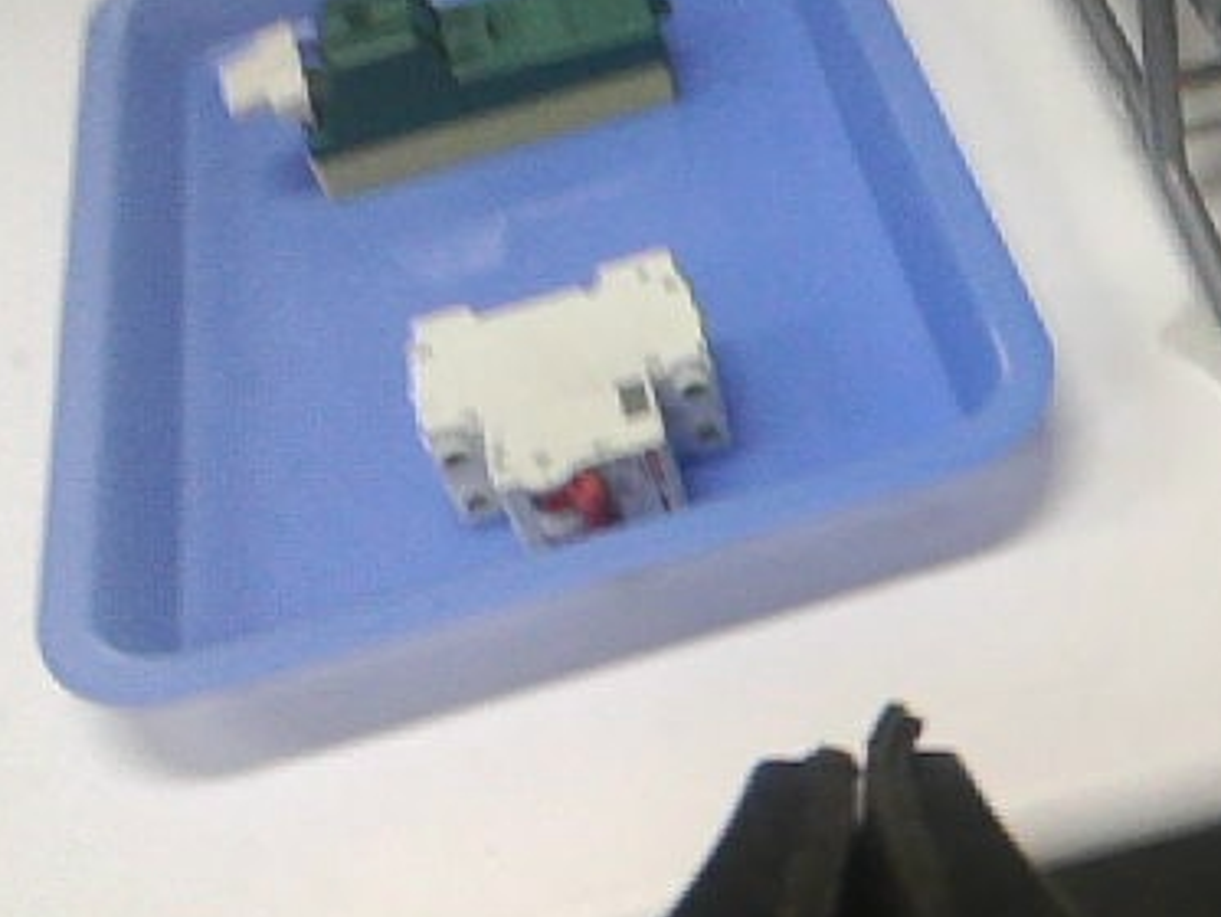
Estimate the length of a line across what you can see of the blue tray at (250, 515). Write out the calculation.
True span ~ 25.9 cm
Edge pixels: (64, 362), (948, 133)
Apparent span = sqrt((948 - 64)**2 + (362 - 133)**2) = 913 px
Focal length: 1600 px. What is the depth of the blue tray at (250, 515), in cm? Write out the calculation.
Depth = focal length * true span / apparent span = 1600 * 25.9 / 913 = 45.4 cm
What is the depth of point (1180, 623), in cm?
38.4
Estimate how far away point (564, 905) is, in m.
0.360
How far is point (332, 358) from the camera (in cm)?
48.1
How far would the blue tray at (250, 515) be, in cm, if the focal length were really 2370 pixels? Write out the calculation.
Depth = focal length * true span / apparent span = 2370 * 25.9 / 913 = 67.2 cm
